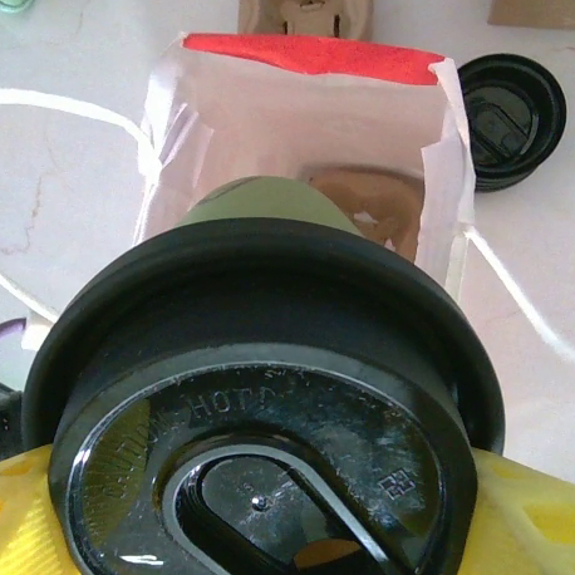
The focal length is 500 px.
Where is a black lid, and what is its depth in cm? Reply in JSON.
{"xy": [515, 102], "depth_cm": 36.0}
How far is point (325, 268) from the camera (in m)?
0.078
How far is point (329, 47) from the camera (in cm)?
19.9
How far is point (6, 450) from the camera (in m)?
0.302
